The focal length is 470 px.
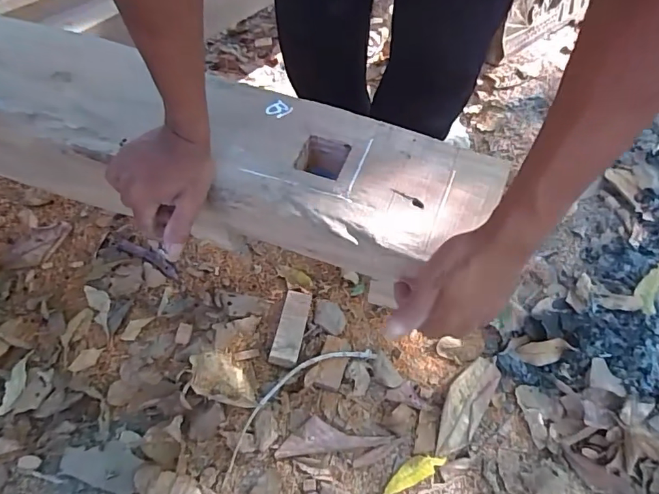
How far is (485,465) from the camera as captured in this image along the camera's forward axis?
2.698 ft

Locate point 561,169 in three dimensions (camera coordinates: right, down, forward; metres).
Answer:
(0.165, -0.055, 0.333)

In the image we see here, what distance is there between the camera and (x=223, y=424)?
2.822 feet

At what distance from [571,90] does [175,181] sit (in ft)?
1.131

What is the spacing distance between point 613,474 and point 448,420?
0.271 m

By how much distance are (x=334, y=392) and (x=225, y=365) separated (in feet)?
0.702

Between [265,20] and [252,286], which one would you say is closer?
[252,286]

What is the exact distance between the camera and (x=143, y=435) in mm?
867

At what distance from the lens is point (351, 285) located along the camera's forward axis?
97.7 centimetres

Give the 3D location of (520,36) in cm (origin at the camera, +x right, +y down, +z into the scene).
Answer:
(48.1, -52.9, 118.2)

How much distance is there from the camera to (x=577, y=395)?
843 millimetres

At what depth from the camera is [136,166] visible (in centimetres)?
47.0

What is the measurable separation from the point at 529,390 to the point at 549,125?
0.668m

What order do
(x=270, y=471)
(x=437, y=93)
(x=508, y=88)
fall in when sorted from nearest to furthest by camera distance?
(x=437, y=93) → (x=270, y=471) → (x=508, y=88)

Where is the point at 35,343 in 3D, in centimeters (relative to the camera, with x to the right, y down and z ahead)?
(-56.3, 18.6, 92.2)

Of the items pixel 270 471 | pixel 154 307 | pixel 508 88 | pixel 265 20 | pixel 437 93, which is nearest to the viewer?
pixel 437 93

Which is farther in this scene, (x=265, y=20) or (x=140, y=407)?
(x=265, y=20)

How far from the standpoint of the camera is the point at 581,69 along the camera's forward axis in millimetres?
319

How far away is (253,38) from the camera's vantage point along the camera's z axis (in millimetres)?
1312

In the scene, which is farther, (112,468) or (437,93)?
(112,468)

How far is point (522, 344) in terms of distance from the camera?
90.0cm

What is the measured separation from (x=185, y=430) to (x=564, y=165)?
0.781 m

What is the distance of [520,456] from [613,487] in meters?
0.145
